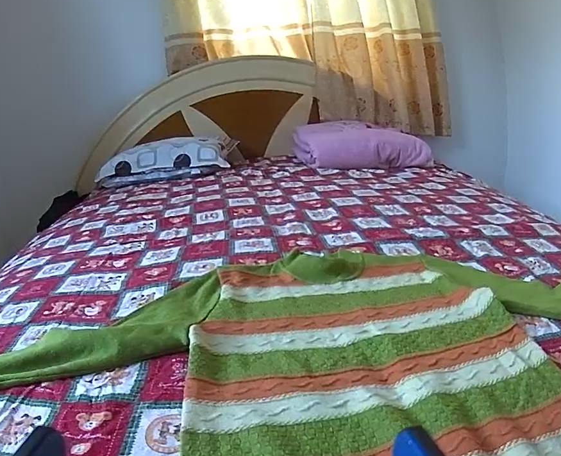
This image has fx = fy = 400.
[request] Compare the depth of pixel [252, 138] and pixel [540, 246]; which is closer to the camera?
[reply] Pixel [540, 246].
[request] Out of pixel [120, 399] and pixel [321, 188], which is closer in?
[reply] Pixel [120, 399].
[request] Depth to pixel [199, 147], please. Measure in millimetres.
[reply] Approximately 1627 mm.
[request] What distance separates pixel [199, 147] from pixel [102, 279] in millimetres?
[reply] Approximately 1044 mm.
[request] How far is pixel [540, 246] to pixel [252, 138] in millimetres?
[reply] Approximately 1496 mm.
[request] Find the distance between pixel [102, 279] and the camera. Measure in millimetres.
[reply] Approximately 679 mm.
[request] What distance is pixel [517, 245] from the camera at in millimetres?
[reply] Approximately 751 mm.
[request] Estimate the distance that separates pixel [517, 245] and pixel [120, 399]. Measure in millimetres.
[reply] Approximately 808 mm.
